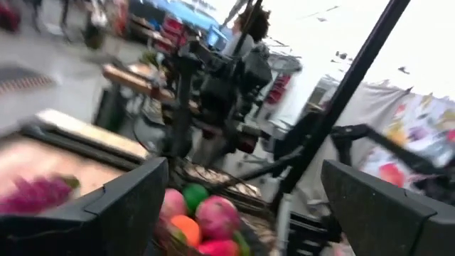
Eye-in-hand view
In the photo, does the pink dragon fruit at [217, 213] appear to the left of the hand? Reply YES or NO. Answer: YES.
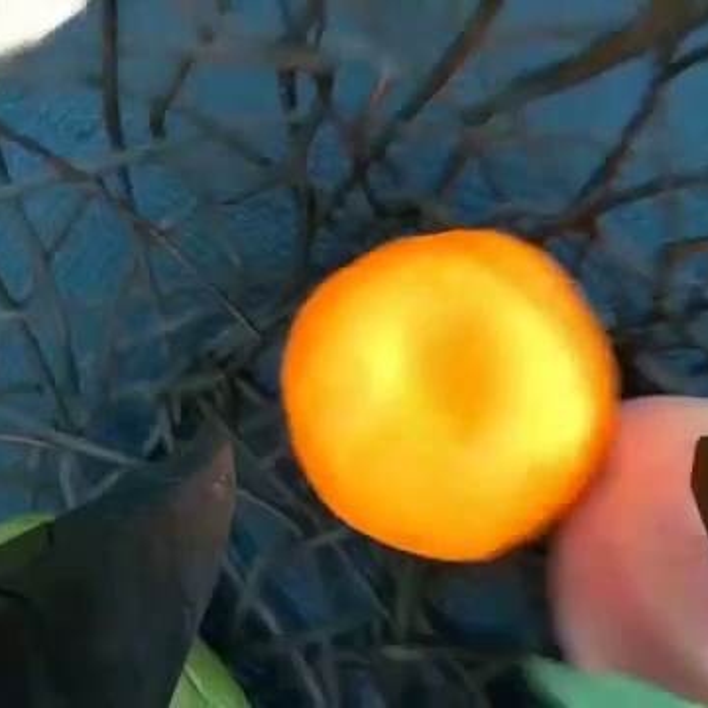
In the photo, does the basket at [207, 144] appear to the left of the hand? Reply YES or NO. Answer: YES.
